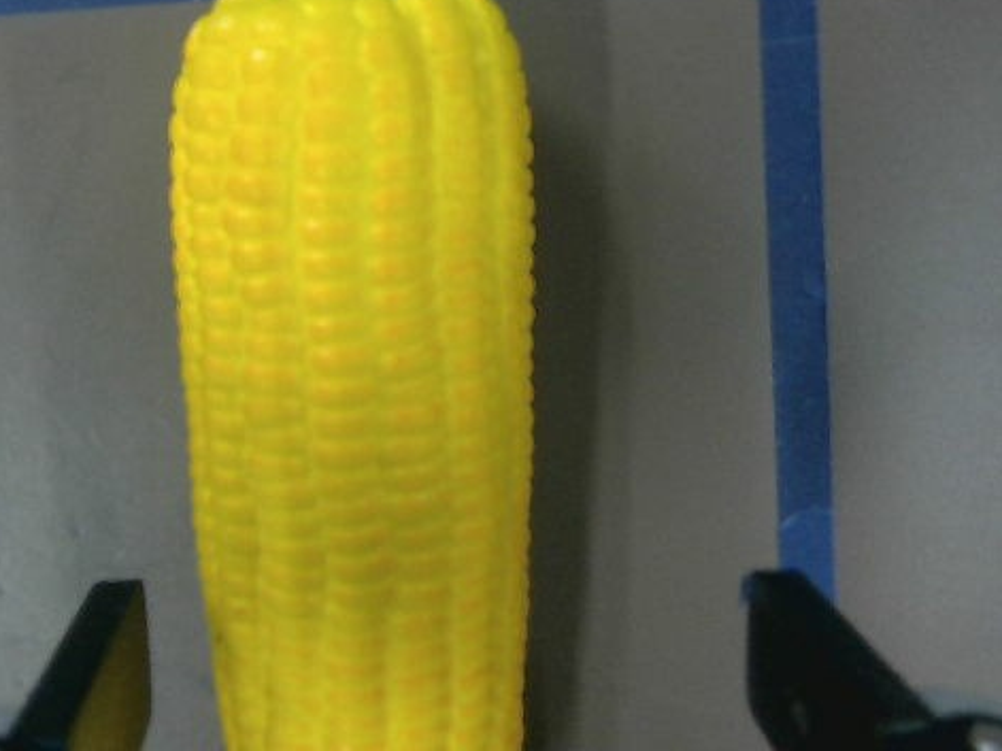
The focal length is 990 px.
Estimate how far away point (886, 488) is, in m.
0.175
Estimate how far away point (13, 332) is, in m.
0.166
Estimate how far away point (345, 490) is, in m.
0.126
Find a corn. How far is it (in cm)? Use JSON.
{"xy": [352, 203], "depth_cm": 11.9}
